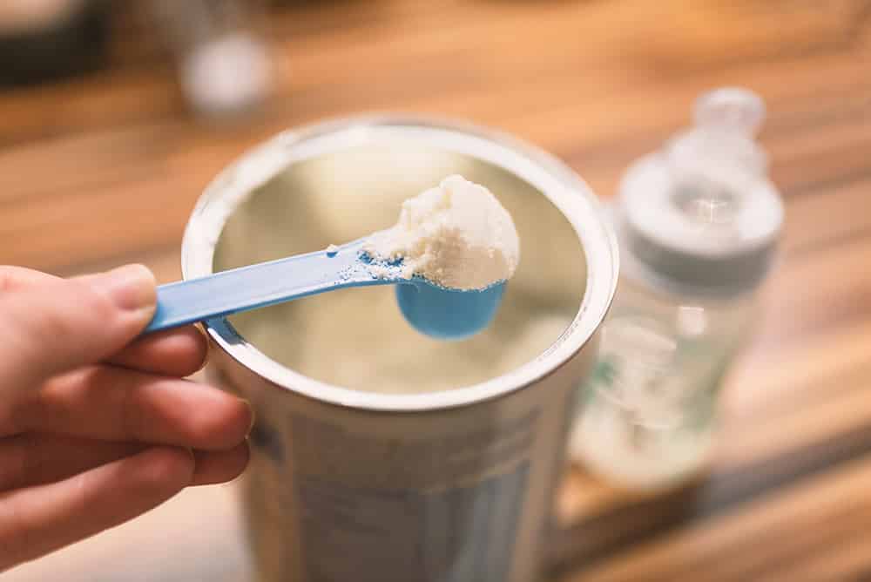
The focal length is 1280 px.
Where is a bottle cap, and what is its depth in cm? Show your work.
Pixel: (705, 201)
Endpoints: (680, 288), (736, 88)
Span in the image = sqrt((736 - 680)^2 + (288 - 88)^2) = 208 px
Physical span ≈ 7.2 cm
Distance from the camera = focal length * physical span / span in the image = 1280 * 7.2 / 208 = 44.3 cm
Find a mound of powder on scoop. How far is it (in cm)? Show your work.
Pixel: (451, 238)
Endpoints: (369, 238), (517, 238)
Span in the image = 517 - 369 = 148 px
Physical span ≈ 4.1 cm
Distance from the camera = focal length * physical span / span in the image = 1280 * 4.1 / 148 = 35.5 cm
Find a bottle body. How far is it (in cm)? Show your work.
Pixel: (657, 383)
Endpoints: (617, 483), (695, 296)
Span in the image = sqrt((695 - 617)^2 + (483 - 296)^2) = 203 px
Physical span ≈ 7.9 cm
Distance from the camera = focal length * physical span / span in the image = 1280 * 7.9 / 203 = 49.8 cm
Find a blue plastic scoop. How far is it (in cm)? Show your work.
Pixel: (324, 278)
Endpoints: (159, 288), (499, 299)
Span in the image = sqrt((499 - 159)^2 + (299 - 288)^2) = 340 px
Physical span ≈ 9.4 cm
Distance from the camera = focal length * physical span / span in the image = 1280 * 9.4 / 340 = 35.4 cm
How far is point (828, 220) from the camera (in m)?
0.605
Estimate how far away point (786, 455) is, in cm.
50.4
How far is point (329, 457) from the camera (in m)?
0.346
